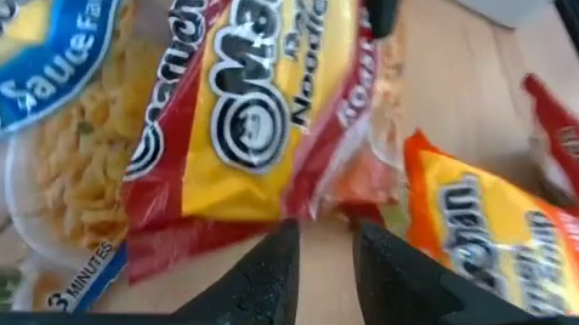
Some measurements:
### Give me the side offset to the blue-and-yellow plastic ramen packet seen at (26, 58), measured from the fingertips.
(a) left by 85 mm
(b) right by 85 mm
a

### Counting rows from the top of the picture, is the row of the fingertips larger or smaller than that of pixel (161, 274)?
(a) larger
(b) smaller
b

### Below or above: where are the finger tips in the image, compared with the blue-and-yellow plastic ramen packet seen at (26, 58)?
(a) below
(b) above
a

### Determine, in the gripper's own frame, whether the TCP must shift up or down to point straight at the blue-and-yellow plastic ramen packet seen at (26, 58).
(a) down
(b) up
b

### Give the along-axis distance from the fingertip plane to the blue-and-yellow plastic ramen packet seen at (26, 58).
17 mm

